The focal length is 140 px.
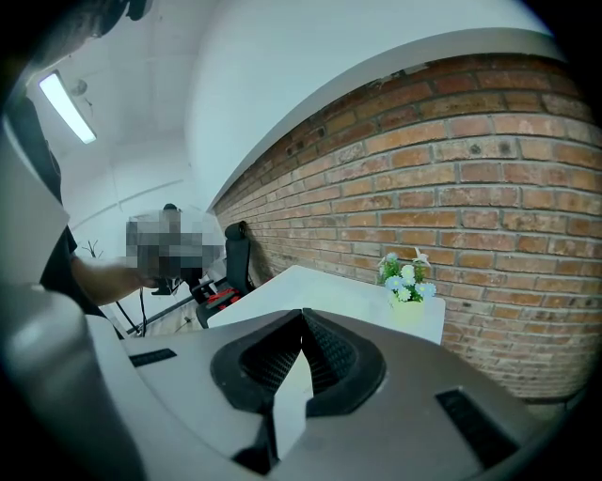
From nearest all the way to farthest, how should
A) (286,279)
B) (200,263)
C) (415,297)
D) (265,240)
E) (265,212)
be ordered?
1. (200,263)
2. (415,297)
3. (286,279)
4. (265,212)
5. (265,240)

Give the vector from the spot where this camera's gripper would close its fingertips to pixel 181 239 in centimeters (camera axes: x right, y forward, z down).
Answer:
(-24.3, 14.0, -5.8)

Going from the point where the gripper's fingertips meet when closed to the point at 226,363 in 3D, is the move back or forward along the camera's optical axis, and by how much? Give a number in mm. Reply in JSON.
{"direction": "back", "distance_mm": 66}

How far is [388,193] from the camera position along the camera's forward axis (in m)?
0.392

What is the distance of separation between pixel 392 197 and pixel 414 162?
0.395ft

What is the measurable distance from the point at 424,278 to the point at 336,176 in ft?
1.581

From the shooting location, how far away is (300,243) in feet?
2.693

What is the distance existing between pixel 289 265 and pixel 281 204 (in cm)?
44.0

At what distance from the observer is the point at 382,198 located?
0.412 metres

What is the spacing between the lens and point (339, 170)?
48.0cm

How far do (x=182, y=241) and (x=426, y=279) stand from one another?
69.6cm

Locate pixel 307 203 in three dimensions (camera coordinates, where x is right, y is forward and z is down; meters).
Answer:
(0.028, 0.662, -0.181)

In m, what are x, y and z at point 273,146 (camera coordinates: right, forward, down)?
(-0.147, 0.663, -0.502)

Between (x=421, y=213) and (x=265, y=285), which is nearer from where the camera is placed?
(x=421, y=213)

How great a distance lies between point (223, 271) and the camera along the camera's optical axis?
8.415 ft

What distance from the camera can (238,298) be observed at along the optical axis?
45.25 inches

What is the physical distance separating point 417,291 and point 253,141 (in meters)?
0.783

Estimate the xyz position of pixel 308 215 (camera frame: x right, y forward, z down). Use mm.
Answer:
(33, 688, -126)

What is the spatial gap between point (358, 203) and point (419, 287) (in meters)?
0.329

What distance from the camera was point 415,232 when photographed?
1.223 ft

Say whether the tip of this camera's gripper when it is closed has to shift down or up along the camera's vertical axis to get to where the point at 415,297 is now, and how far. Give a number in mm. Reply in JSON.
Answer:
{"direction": "down", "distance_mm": 95}

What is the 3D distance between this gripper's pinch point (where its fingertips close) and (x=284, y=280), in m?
0.714

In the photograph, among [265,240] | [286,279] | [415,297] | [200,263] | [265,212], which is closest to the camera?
[200,263]

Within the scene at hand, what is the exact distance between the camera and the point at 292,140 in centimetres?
56.7

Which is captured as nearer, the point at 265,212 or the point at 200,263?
the point at 200,263

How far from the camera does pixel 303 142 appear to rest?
0.532m

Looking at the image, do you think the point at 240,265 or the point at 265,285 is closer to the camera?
the point at 265,285
